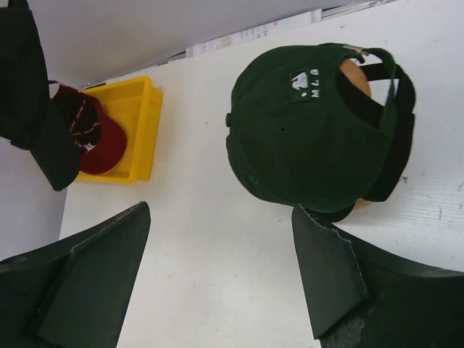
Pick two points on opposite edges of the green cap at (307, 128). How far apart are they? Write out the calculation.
Actual size ≈ 16.9 cm
Endpoints: (226, 119), (411, 141)
Size in pixels = √((411 - 226)² + (141 - 119)²) = 186 px
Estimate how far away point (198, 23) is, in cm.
60.0
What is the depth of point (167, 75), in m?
0.70
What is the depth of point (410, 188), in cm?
39.1
